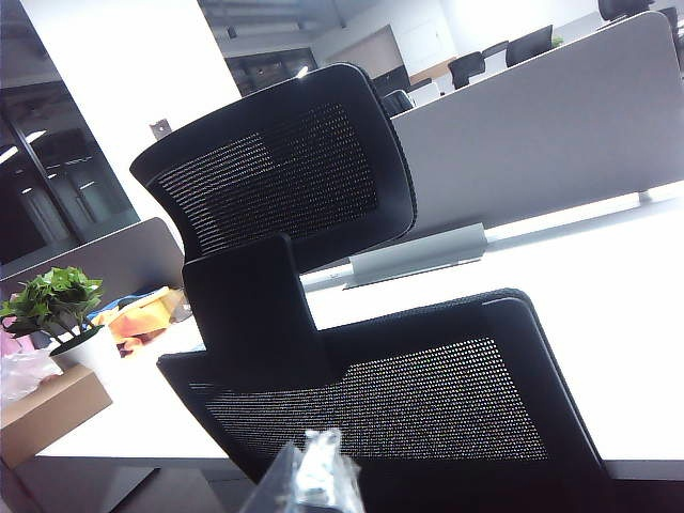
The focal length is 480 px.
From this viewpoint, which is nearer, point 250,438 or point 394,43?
point 250,438

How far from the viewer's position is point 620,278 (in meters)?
0.816

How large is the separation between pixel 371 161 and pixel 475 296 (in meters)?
0.162

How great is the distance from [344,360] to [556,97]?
2.846ft

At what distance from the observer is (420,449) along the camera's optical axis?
532 mm

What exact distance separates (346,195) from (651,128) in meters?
0.858

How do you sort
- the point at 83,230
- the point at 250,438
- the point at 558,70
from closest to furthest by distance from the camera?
1. the point at 250,438
2. the point at 558,70
3. the point at 83,230

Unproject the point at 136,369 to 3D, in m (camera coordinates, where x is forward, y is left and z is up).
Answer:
(1.496, 0.648, -0.350)

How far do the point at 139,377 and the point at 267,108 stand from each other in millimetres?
1175

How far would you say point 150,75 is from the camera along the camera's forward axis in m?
3.739

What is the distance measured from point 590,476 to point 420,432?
0.549 feet

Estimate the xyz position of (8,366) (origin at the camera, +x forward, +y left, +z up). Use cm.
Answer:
(139.2, 97.1, -31.7)

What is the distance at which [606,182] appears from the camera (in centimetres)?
110.4

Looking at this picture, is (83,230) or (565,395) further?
(83,230)

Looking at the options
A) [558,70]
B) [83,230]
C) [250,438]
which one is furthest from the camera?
[83,230]

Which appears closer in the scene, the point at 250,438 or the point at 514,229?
the point at 250,438

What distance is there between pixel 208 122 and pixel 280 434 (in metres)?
0.377

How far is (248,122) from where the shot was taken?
0.482 meters

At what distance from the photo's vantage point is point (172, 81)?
3.907 m

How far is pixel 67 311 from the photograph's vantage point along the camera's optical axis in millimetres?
1305

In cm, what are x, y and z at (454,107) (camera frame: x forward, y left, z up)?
(114.4, -25.0, 34.6)

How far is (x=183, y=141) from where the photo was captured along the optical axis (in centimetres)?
51.4

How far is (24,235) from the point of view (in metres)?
4.284
